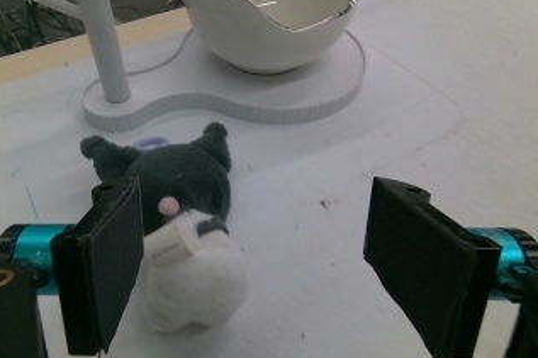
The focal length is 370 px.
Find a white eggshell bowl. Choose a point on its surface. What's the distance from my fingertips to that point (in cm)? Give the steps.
Where the fingertips would meet: at (250, 207), depth ≈ 11.4 cm
White eggshell bowl: at (267, 22), depth ≈ 24.9 cm
Forward = object depth − fingertip depth = 24.9 − 11.4 = 13.5 cm
Right of the fingertips ≈ 2.3 cm
Down from the fingertips ≈ -11.6 cm
Total distance = √(forward² + right² + down²) = √(13.5² + 2.3² + (-11.6)²) = 17.9 cm
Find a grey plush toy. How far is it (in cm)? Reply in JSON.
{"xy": [182, 170], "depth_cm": 19.5}
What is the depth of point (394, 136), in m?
0.285
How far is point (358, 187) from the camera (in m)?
0.254
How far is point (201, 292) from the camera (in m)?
0.160
